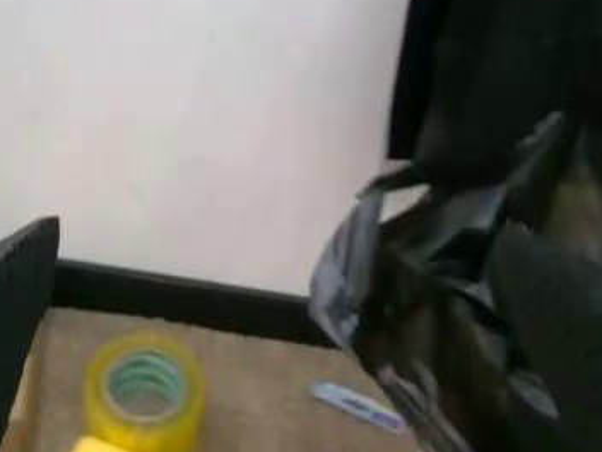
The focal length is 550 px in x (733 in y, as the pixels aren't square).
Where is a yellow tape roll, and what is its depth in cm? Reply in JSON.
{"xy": [142, 380], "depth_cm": 60.3}
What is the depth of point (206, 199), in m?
0.644
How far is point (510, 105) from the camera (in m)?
0.535
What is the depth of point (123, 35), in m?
0.575
